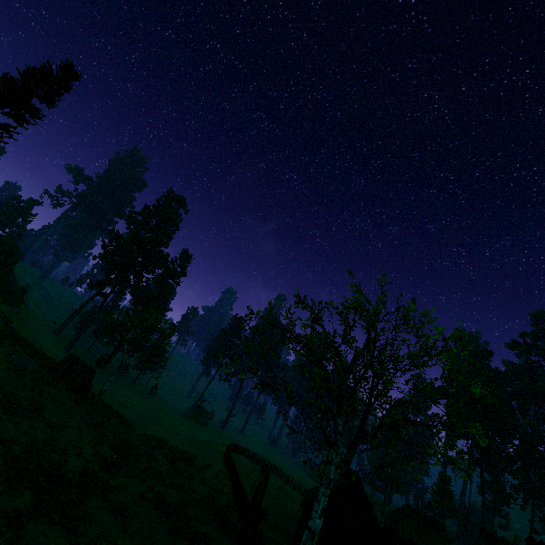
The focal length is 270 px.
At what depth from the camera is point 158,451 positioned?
25453 mm

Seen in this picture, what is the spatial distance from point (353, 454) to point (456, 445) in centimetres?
6028

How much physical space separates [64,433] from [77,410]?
15.7ft

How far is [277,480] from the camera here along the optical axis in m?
44.3

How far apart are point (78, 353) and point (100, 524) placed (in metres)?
53.0

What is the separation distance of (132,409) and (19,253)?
25.7 metres

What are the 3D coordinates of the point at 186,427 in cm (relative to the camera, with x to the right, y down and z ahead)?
(-1567, 2846, 4991)

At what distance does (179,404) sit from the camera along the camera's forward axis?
76625 millimetres

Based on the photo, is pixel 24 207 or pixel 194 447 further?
pixel 24 207

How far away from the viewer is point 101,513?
41.9 feet

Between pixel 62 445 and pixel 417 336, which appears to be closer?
pixel 417 336

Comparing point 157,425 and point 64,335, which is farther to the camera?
point 64,335

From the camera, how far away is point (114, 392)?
43.2 metres

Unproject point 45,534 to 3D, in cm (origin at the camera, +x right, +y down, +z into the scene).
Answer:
(-845, 974, 1014)

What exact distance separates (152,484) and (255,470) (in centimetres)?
2896

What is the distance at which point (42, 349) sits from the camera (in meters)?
30.5

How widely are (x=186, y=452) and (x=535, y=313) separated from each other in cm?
9444

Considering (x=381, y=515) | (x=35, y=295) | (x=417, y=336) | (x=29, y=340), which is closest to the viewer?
(x=417, y=336)

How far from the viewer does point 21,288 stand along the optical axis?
5388 cm

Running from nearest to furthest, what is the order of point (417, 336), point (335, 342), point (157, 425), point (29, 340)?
point (417, 336)
point (335, 342)
point (29, 340)
point (157, 425)

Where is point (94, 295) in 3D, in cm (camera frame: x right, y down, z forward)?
(-3952, 521, 6066)

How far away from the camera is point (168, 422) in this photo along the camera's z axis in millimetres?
45188

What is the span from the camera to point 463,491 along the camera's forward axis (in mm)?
66562
